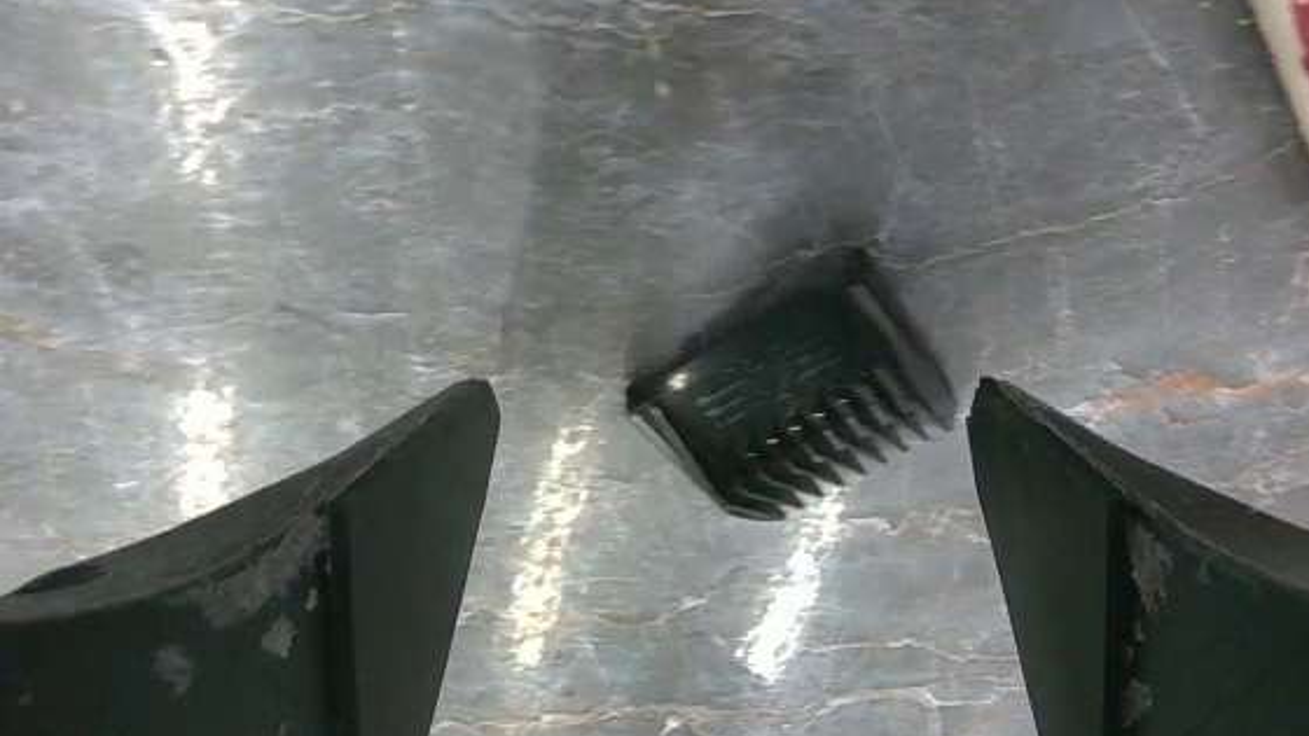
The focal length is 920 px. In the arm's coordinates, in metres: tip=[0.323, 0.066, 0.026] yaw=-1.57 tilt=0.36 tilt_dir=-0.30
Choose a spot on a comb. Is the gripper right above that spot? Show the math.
Comb: at (777, 405)
Where the gripper would land: (726, 374)
Offset right in the image ≈ 0.009 m
Offset up in the image ≈ -0.006 m
Image right, in the arm's axes = (cos(yaw), sin(yaw)) = (cos(-1.57), sin(-1.57)) = (0.001, -1.000)
Image up, in the arm's axes = (-sin(yaw), cos(yaw)) = (1.000, 0.001)
Move = offset right × image right + offset up × image up = 0.009 × (0.001, -1.000) + (-0.006) × (1.000, 0.001) = (-0.006, -0.009) m
New position = tip + move = (0.323, 0.066) + (-0.006, -0.009) = (0.317, 0.057) m
Distance to move = √((-0.006)² + (-0.009)²) = 0.011 m
Lined up (within 0.02 m)? 0.011 < 0.02, so yes
